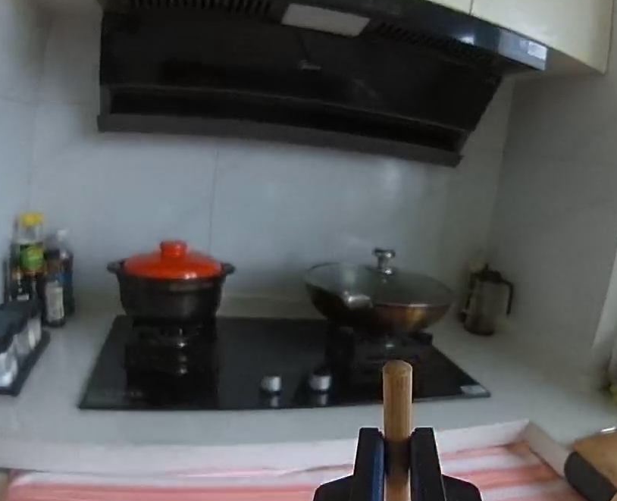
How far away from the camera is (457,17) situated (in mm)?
790

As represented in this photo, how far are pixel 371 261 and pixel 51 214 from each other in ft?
2.787

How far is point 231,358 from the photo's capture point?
0.904 meters

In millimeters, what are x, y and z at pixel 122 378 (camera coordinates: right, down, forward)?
(-338, 213, 767)

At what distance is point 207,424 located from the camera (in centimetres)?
66.8

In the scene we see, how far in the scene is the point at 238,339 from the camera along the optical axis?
39.49 inches

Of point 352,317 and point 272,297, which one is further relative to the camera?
point 272,297

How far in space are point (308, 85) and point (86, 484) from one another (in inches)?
33.74

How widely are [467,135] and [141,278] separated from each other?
2.712ft

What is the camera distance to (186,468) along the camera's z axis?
1.986ft

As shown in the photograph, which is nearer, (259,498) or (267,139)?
(259,498)

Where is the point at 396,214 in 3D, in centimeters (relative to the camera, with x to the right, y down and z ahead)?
(23.2, -10.0, 124.3)

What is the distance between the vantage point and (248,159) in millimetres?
1137

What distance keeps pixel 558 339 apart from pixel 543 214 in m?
0.326

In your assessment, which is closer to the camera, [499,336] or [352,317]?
[352,317]

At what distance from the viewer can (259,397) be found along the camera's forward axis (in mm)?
763

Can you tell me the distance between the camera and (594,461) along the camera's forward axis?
58.2cm
